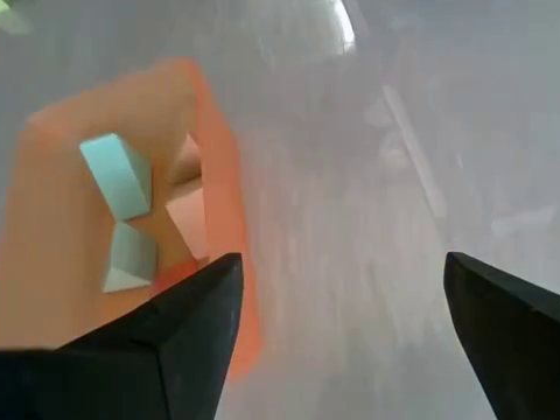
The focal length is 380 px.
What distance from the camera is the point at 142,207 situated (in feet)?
0.901

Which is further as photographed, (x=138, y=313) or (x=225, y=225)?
(x=225, y=225)

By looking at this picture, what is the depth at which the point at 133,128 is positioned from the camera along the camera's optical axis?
0.265 m

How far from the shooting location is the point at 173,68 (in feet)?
0.762

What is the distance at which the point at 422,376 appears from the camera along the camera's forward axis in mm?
185

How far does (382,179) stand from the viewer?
233 mm

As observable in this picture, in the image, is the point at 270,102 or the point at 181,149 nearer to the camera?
the point at 181,149

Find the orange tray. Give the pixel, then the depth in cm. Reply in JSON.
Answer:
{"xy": [60, 257], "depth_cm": 24.5}

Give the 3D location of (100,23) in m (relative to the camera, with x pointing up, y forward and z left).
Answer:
(0.191, 0.400, 0.183)

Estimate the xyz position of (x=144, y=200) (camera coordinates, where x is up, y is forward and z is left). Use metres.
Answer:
(0.007, 0.273, 0.095)

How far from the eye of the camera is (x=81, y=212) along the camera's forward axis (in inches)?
10.72

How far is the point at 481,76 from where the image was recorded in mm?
239

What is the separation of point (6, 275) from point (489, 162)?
27.6 centimetres

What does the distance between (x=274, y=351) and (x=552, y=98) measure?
0.222 m

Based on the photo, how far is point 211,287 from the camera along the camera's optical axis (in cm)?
8.3

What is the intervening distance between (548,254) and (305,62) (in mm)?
210

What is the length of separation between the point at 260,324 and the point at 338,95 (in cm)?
16.5

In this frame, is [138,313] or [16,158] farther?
[16,158]
